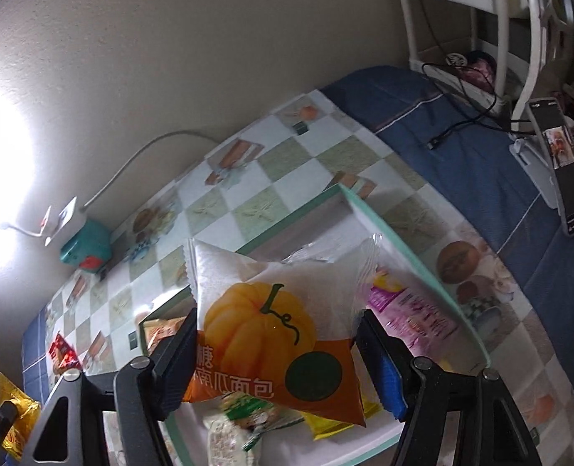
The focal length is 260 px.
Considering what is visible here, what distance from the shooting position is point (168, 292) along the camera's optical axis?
310 mm

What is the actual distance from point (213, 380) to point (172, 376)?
0.021 metres

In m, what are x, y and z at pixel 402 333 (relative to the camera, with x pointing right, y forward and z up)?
(0.082, 0.158, -0.070)

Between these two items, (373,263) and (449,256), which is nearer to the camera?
(373,263)

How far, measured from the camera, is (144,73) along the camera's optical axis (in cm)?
27.9

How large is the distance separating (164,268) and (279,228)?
186 millimetres

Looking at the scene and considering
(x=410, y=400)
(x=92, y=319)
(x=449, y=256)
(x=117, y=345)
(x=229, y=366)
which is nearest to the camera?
(x=410, y=400)

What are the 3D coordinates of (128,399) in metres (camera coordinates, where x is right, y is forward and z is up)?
(-0.043, 0.048, -0.045)

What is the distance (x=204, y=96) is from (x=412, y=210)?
0.344 m

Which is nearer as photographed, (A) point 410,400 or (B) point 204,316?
(A) point 410,400

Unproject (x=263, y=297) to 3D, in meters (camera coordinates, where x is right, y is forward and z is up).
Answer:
(-0.008, 0.089, -0.023)

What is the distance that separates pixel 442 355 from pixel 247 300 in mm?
158

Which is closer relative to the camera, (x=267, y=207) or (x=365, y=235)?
(x=365, y=235)

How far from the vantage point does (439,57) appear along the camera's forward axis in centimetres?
41.0

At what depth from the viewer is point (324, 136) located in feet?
1.135

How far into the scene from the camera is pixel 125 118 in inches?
12.23

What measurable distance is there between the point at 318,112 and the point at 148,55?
0.909ft

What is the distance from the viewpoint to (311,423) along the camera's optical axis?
16.9 cm

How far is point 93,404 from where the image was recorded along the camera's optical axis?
0.164ft

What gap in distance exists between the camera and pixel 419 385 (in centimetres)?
6.1

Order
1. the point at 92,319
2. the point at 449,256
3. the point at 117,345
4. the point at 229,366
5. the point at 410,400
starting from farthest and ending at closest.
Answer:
1. the point at 92,319
2. the point at 117,345
3. the point at 449,256
4. the point at 229,366
5. the point at 410,400

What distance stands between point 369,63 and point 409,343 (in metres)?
0.509

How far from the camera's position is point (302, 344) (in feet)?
0.276
